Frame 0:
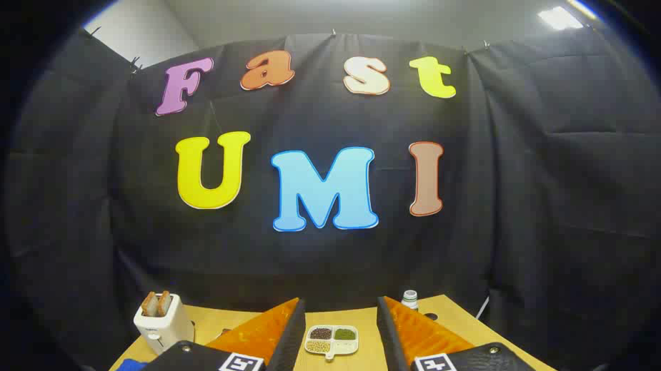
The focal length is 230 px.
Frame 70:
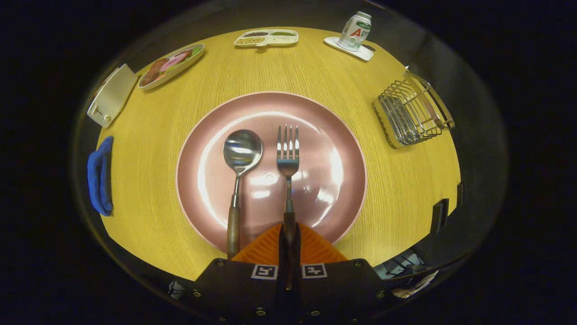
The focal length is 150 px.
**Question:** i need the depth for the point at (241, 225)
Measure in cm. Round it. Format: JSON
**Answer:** {"answer_cm": 14}

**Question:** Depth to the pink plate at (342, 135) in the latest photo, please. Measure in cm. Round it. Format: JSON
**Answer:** {"answer_cm": 15}

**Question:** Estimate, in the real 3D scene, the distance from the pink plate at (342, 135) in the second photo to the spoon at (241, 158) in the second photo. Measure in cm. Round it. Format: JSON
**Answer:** {"answer_cm": 11}

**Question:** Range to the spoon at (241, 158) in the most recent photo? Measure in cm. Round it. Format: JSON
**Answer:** {"answer_cm": 14}

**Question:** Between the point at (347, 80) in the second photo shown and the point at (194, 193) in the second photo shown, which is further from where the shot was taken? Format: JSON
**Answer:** {"answer": "point at (347, 80) in the second photo shown"}

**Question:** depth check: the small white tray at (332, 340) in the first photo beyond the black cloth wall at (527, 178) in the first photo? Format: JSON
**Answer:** {"answer": false}

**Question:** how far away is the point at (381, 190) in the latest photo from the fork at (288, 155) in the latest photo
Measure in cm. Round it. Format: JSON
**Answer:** {"answer_cm": 14}

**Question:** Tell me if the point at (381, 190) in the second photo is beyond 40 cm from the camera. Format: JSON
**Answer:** {"answer": false}

